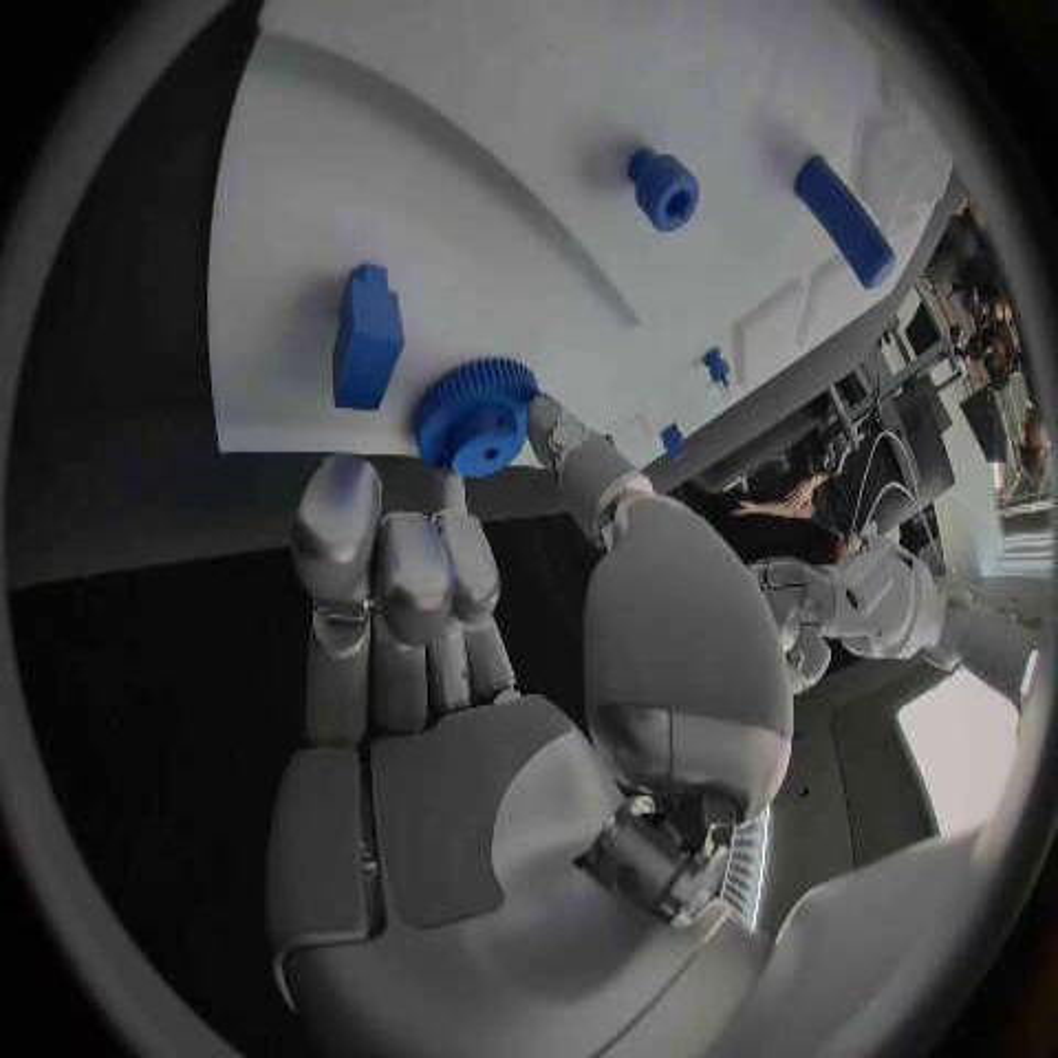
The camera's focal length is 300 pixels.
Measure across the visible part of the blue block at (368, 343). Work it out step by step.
True size ≈ 3.2 cm
Endpoints: (361, 409), (378, 267)
Size in the image = √((378 − 361)² + (409 − 267)²) = 143 px
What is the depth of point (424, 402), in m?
0.116
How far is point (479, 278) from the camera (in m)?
0.080
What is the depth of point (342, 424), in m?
0.107
